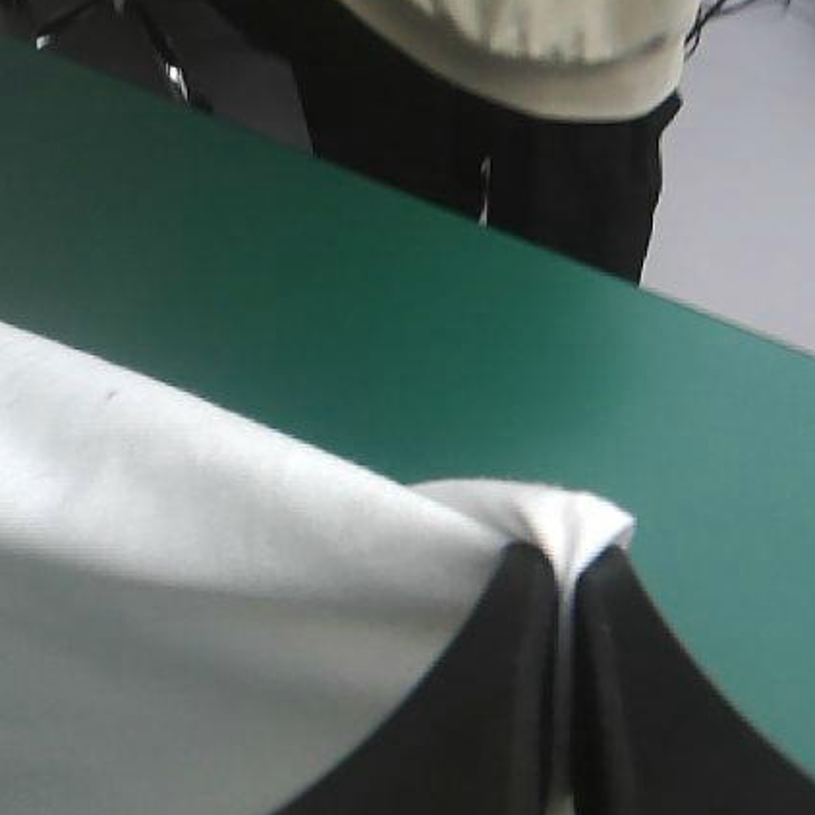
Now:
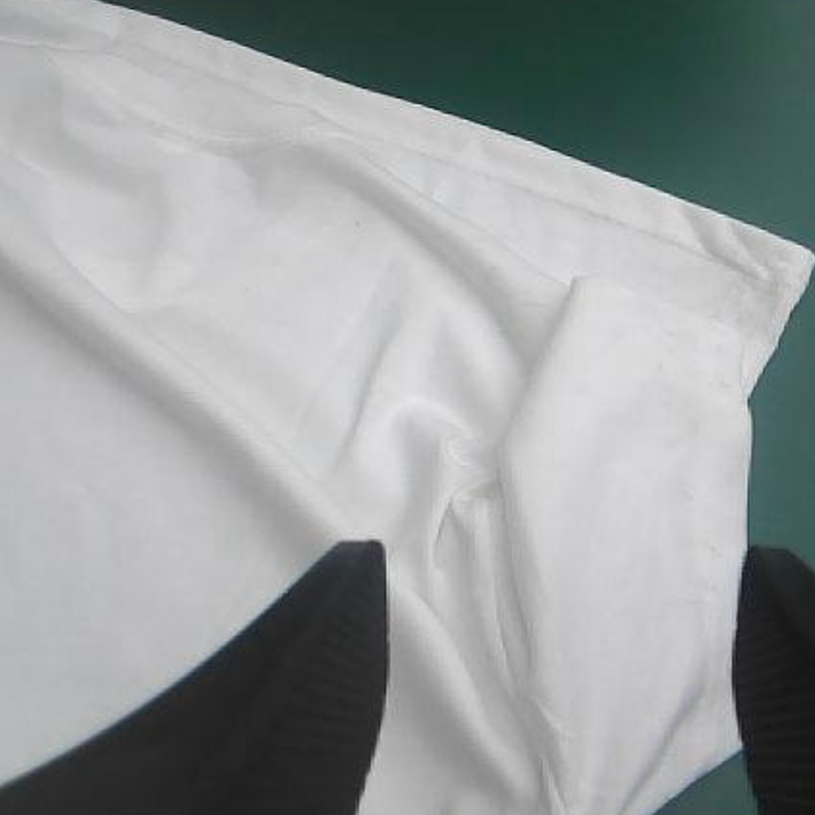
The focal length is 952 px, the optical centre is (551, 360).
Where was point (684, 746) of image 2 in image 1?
out of view
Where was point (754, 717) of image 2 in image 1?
on the gripper
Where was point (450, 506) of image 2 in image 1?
out of view
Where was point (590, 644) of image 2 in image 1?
out of view
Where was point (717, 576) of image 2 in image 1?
out of view
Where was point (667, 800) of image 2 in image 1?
out of view
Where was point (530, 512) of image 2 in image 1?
out of view
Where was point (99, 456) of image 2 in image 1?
out of view
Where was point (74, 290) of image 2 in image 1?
out of view
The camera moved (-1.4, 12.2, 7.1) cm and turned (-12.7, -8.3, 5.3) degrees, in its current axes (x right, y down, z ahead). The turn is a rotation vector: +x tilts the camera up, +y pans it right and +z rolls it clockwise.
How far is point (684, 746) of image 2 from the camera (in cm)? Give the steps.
Match in image 1: out of view, so can't triangulate
Depth: about 32.1 cm
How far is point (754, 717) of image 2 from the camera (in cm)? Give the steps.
Match in image 1: it moves with the camera, so can't triangulate
Depth: about 11.3 cm
